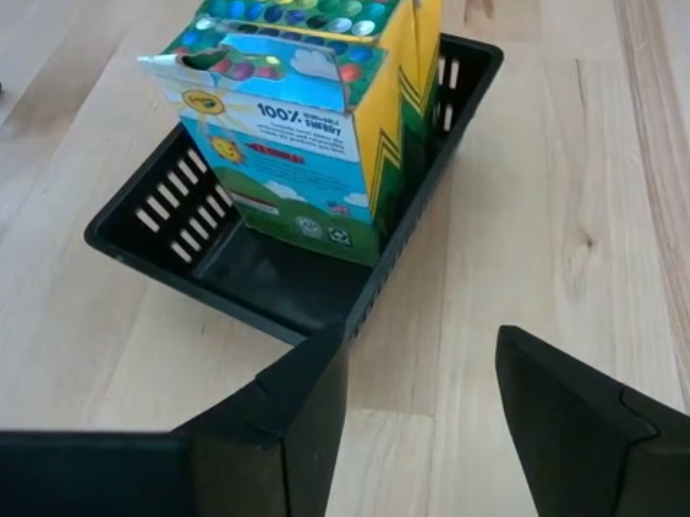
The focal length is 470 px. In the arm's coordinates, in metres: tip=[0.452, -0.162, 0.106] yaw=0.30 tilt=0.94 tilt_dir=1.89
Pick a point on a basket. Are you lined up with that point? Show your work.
Basket: at (270, 279)
Where the gripper would land, going straight down: (406, 439)
Error right in the image ≈ -0.063 m
Error up in the image ≈ 0.072 m
Image right, in the arm's axes = (cos(yaw), sin(yaw)) = (cos(0.30), sin(0.30)) = (0.955, 0.296)
Image up, in the arm's axes = (-sin(yaw), cos(yaw)) = (-0.296, 0.955)
Move = error right × image right + error up × image up = -0.063 × (0.955, 0.296) + 0.072 × (-0.296, 0.955) = (-0.081, 0.050) m
Goal = tip + move = (0.452, -0.162) + (-0.081, 0.050) = (0.371, -0.112) m
Length of the move = √((-0.081)² + 0.050²) = 0.095 m
Lined up (within 0.02 m)? 0.095 ≥ 0.02, so no
